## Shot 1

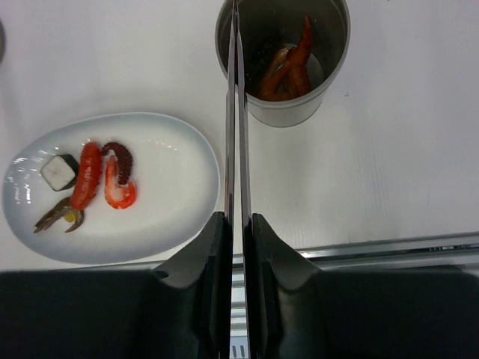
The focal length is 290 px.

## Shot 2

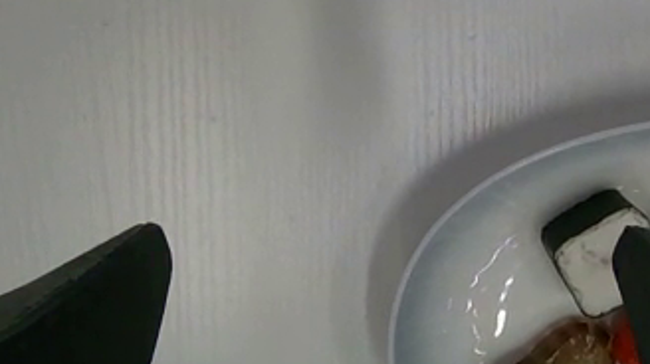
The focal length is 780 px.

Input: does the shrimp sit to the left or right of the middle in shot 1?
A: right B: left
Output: B
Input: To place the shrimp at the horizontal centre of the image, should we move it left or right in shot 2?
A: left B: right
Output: A
